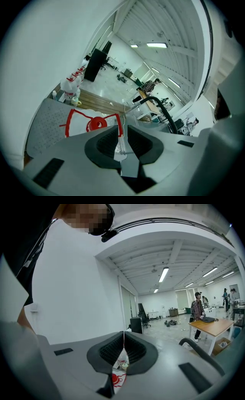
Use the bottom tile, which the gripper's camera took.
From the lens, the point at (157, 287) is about 4.22 meters away.
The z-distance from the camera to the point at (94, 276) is 1.01 meters.
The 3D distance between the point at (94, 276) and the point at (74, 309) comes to 0.73 meters.
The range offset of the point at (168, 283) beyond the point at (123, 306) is 0.78 meters.
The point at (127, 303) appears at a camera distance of 3.31 meters.
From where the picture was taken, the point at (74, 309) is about 0.63 meters away.
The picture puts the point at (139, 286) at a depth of 3.89 meters.
